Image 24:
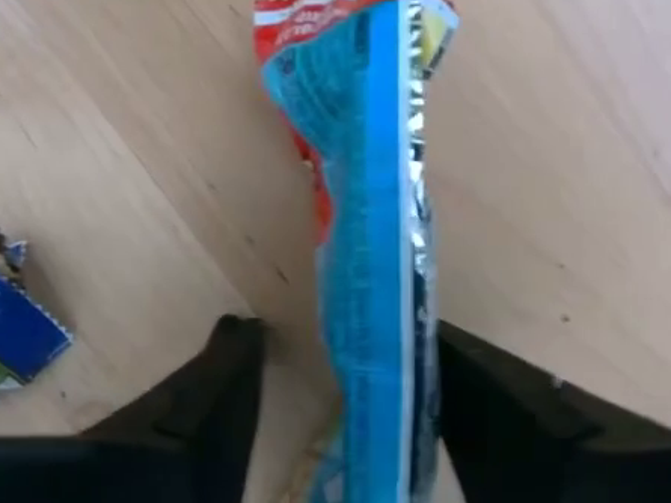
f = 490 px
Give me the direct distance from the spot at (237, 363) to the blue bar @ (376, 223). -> 3.4 cm
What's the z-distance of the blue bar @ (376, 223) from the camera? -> 6.4 cm
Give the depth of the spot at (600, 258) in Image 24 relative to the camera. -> 10.3 cm
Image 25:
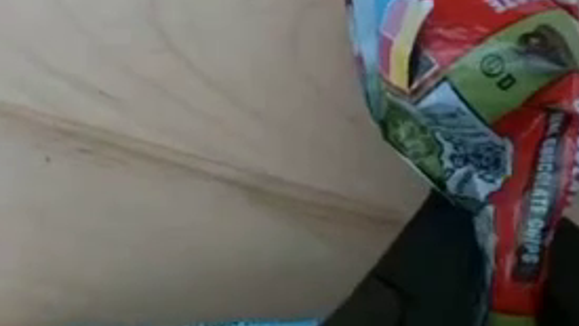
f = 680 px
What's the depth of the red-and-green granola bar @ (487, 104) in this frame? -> 8.3 cm
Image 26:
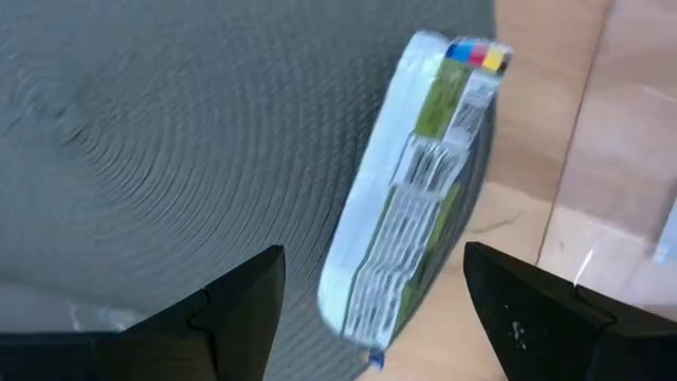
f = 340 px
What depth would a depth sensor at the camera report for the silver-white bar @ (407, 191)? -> 12.5 cm
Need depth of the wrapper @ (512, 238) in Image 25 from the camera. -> 8.1 cm
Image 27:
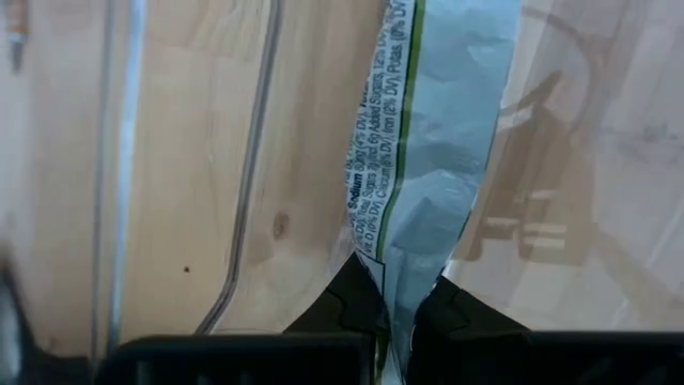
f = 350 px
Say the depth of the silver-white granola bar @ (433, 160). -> 7.9 cm
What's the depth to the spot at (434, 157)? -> 7.9 cm
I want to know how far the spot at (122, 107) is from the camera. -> 12.5 cm
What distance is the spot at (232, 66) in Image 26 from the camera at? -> 14.6 cm
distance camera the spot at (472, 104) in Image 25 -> 8.4 cm
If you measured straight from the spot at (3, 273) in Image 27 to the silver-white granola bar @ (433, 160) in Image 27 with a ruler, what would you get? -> 17.7 cm
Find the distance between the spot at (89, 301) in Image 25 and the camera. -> 13.2 cm
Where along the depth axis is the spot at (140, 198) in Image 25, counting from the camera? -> 12.4 cm
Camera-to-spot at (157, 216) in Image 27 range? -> 13.8 cm
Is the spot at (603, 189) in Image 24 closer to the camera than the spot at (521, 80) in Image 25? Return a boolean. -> False
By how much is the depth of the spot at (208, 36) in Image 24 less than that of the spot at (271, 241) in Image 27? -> 5.1 cm
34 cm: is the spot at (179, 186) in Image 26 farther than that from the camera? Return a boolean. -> False
